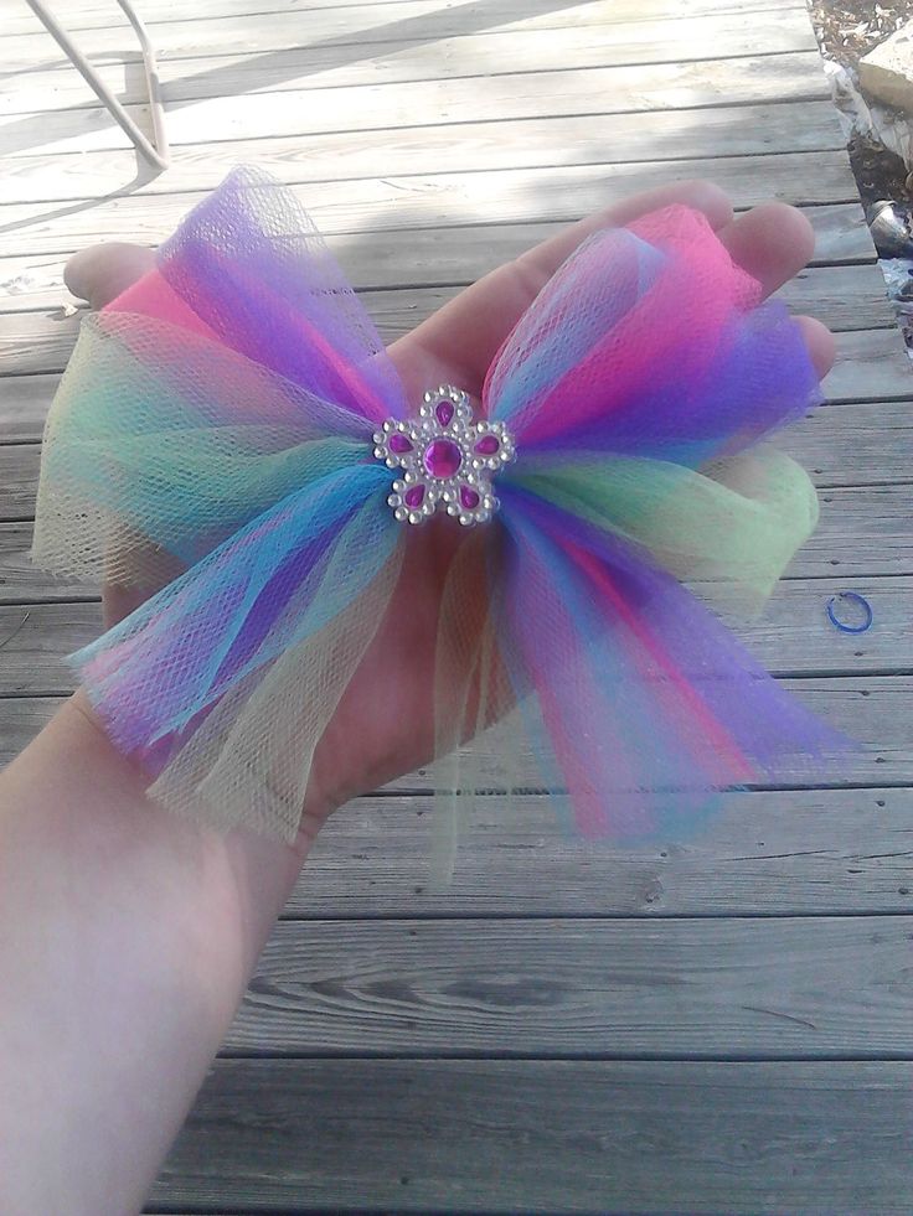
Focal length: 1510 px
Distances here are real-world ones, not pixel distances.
**Question:** How far from pixel column 396, row 731 is pixel column 298, row 995?
**Answer:** That's roughly 11.7cm.

**Question:** Is pixel column 298, row 995 or the silver setting at column 470, row 467 the nearer one?
**Answer:** It's the silver setting at column 470, row 467.

**Question:** At what distance from the camera does the tulle hair bow at column 450, row 479 appear?
**Answer:** Its depth is about 31.3cm.

**Question:** Kindly provide the distance between the silver setting at column 470, row 467 and the tulle hair bow at column 450, row 479.
**Answer:** Estimated: 0.5cm.

**Question:** Looking at this photo, is pixel column 396, row 731 or pixel column 891, row 708 farther from where the picture was taken?
**Answer:** Pixel column 891, row 708.

**Question:** Report the depth value at pixel column 768, row 337.
**Answer:** Estimated at 31.7cm.

